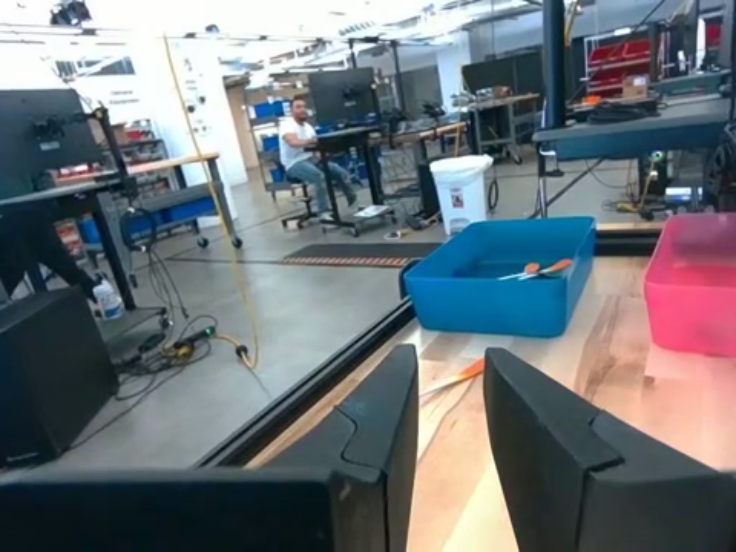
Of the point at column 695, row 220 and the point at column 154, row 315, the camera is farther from the point at column 154, row 315.
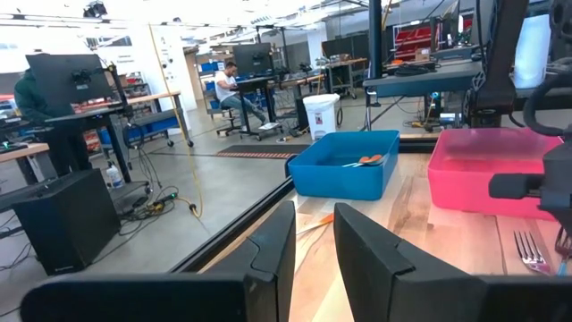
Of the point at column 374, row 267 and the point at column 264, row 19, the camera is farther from the point at column 264, row 19.
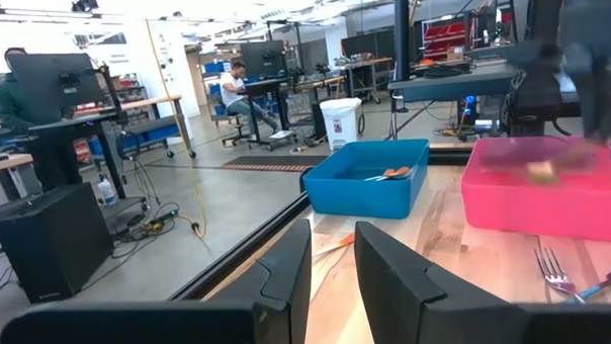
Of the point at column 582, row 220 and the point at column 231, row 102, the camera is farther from the point at column 231, row 102.
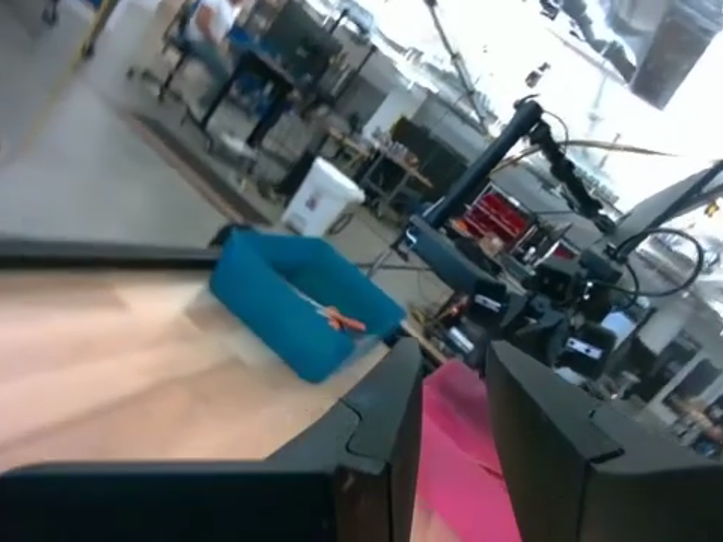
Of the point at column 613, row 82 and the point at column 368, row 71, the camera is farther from the point at column 368, row 71.
